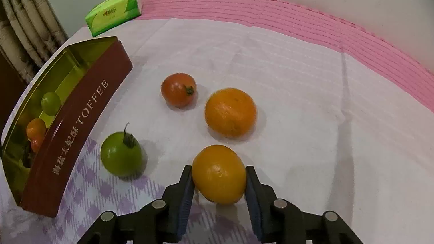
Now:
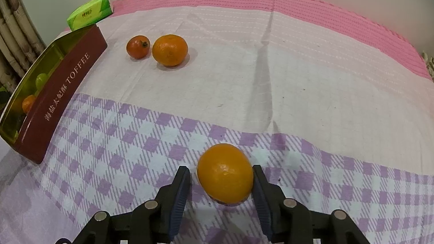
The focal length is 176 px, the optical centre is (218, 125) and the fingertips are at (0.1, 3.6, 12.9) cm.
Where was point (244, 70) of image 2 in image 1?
[327, 160]
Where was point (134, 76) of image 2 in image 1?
[174, 141]
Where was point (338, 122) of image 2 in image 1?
[395, 226]
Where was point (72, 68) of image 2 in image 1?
[84, 104]
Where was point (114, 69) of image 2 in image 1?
[144, 116]
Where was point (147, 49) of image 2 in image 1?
[193, 96]
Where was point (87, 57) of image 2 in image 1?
[105, 86]
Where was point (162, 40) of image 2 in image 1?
[220, 97]
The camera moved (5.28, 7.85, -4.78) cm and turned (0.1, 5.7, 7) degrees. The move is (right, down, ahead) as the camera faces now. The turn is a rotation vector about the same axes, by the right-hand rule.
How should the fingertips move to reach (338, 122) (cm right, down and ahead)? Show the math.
Same point in image 1: (395, 226)
Lens distortion: too large to triangulate
Depth ≈ 14.1 cm
Right of the camera ≈ 11.6 cm
Down from the camera ≈ -0.3 cm
Offset = (right, down, depth) − fingertips = (11.6, -0.3, 14.1) − (0.1, 3.6, 12.9) = (11.5, -3.9, 1.2) cm
Between the fingers? no
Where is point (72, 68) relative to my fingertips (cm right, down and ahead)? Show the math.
Same point in image 1: (84, 104)
Lens distortion: too large to triangulate
Depth ≈ 17.9 cm
Right of the camera ≈ -21.1 cm
Down from the camera ≈ -8.1 cm
Offset = (right, down, depth) − fingertips = (-21.1, -8.1, 17.9) − (0.1, 3.6, 12.9) = (-21.2, -11.7, 5.0) cm
Between the fingers? no
